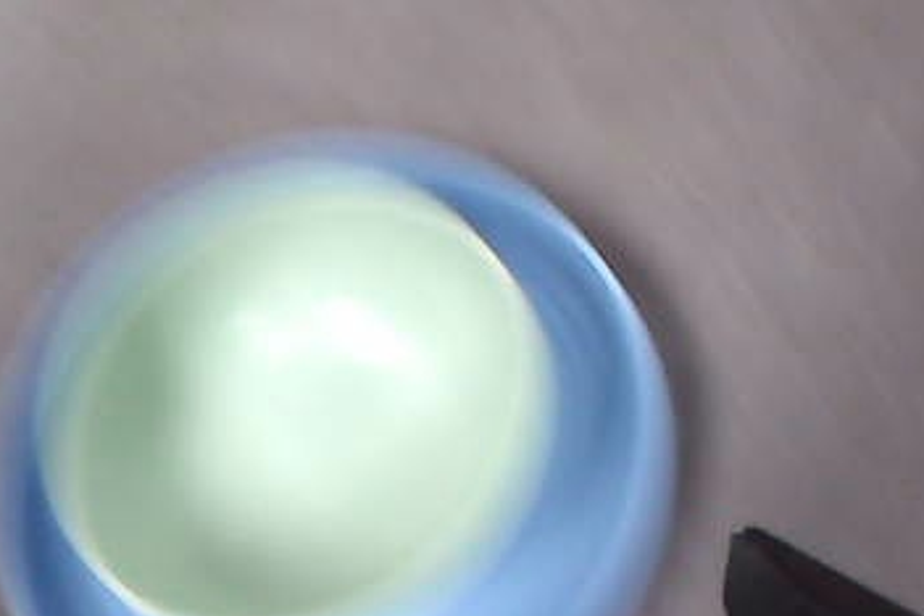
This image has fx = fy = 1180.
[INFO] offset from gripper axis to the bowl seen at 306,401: right: 0.5 cm, then down: 10.0 cm
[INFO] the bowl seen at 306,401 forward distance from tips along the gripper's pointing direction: 23.7 cm
